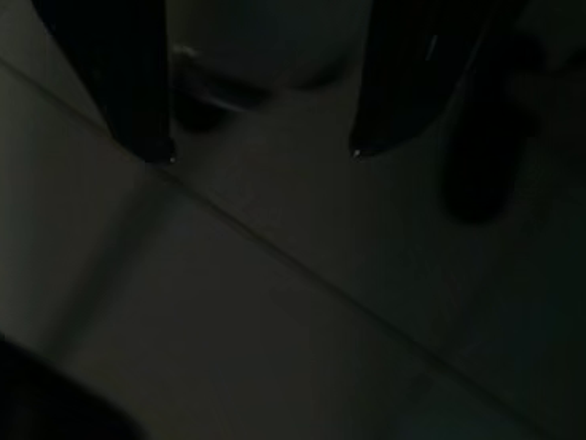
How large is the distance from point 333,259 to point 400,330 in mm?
108

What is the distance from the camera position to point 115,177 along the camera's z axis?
2.126ft

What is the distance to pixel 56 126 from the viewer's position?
2.097 feet

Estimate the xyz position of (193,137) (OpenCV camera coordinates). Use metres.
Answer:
(-0.105, -0.086, 0.657)

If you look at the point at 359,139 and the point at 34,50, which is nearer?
the point at 359,139

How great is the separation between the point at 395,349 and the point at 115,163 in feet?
1.19

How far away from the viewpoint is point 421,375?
2.326ft

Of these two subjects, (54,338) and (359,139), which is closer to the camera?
(359,139)

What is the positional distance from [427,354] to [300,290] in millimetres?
158

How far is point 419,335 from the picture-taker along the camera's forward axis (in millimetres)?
705

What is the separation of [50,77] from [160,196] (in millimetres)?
171

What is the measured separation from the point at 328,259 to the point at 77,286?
0.887 ft

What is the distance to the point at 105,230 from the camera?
0.65m

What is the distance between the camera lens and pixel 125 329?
2.161 ft

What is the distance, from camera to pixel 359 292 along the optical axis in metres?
0.69

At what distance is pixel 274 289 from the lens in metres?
0.68

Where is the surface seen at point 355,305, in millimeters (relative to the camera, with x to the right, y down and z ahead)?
(66, 92, 692)

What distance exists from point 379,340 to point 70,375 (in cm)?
33.6

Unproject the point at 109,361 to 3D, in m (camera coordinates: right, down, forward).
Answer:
(-0.198, 0.153, 0.659)

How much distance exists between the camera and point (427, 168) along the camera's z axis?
69.3 cm

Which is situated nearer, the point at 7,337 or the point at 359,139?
the point at 359,139
